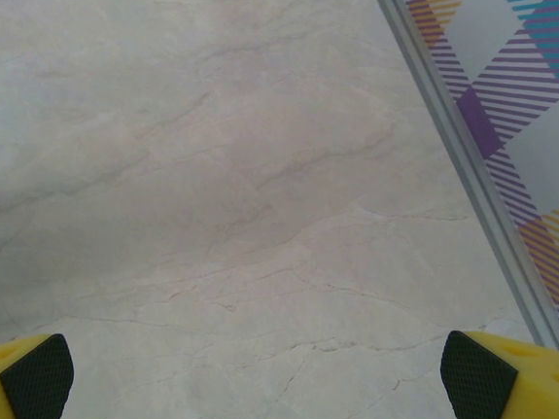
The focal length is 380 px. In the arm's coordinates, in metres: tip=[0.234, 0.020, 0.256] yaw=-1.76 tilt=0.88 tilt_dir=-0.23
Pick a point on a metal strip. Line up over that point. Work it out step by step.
Metal strip: at (449, 129)
Going straight down, the gripper lands at: (241, 372)
Gap right in the picture ≈ 0.242 m
Gap up in the picture ≈ 0.257 m
Picture right, in the arm's axes = (cos(yaw), sin(yaw)) = (cos(-1.76), sin(-1.76)) = (-0.188, -0.982)
Picture up, in the arm's axes = (-sin(yaw), cos(yaw)) = (0.982, -0.188)
Move = gap right · picture right + gap up · picture up = 0.242 · (-0.188, -0.982) + 0.257 · (0.982, -0.188) = (0.207, -0.286) m
Target = tip + move = (0.234, 0.020) + (0.207, -0.286) = (0.441, -0.266) m
Distance to move = √(0.207² + (-0.286)²) = 0.353 m
Lined up already (within 0.02 m)? 0.353 ≥ 0.02, so no
